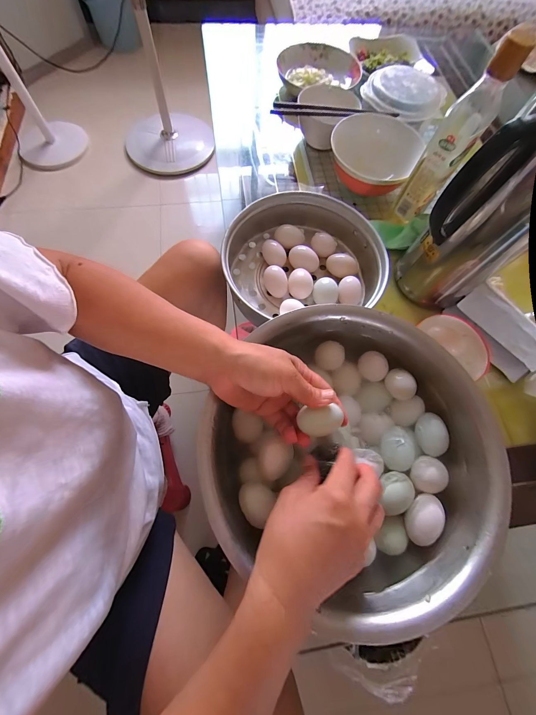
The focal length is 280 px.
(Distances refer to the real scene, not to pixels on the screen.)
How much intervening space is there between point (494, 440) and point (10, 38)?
1.966m

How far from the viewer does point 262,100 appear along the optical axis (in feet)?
3.209

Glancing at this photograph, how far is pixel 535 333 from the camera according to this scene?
0.428 metres

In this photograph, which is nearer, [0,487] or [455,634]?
[0,487]

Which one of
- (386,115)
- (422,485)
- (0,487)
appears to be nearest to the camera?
(0,487)

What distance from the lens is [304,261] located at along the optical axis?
0.463 meters

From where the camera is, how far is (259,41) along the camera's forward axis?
75.6cm

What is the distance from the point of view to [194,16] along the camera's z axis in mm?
1368

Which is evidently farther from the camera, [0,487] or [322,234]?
[322,234]

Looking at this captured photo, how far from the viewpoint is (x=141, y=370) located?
541mm

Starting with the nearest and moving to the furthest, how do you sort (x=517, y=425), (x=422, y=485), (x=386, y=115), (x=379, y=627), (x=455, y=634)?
(x=379, y=627) → (x=422, y=485) → (x=517, y=425) → (x=386, y=115) → (x=455, y=634)

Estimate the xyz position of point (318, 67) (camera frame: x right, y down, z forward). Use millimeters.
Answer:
(121, -709, 652)

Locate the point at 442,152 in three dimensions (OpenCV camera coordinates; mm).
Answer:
(249, -296, 394)

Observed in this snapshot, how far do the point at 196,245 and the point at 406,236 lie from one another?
1.220 ft

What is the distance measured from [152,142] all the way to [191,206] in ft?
1.188

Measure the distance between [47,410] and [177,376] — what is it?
652 millimetres

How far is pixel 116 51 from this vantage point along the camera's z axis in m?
1.037

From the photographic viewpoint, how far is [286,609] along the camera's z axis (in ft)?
0.670

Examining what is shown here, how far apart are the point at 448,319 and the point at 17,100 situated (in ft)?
5.754

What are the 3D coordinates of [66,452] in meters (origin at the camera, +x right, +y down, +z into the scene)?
(-0.177, 0.082, 0.242)

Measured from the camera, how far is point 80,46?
1326 mm

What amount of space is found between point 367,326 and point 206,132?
136.3 centimetres

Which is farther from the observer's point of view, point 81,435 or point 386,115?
point 386,115
